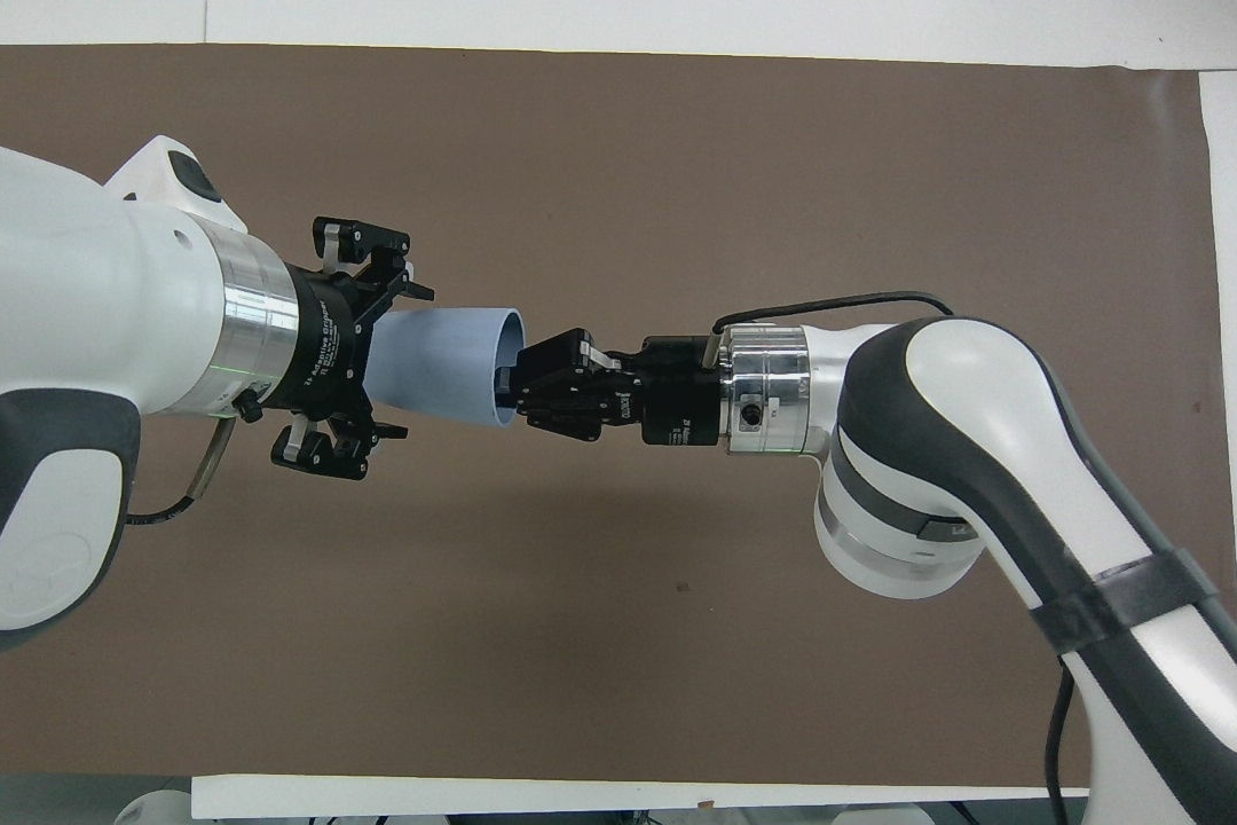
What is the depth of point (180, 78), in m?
0.880
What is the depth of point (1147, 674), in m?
0.301
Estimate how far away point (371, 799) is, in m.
0.816
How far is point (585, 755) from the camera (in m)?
0.817
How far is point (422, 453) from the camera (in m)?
0.848
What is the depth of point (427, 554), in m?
0.840
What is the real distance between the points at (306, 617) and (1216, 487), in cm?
99.4
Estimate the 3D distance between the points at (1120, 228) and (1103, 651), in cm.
77.4
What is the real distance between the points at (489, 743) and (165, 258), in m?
0.669
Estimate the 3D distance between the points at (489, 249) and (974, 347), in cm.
58.8
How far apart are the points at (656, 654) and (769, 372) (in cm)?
45.1
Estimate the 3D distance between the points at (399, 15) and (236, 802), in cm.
87.7
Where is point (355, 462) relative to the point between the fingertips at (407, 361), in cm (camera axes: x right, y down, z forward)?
-2.1, 6.4, -5.5
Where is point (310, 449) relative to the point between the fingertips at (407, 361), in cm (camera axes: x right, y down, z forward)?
-3.7, 5.5, -9.3
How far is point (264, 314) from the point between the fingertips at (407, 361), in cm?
19.3
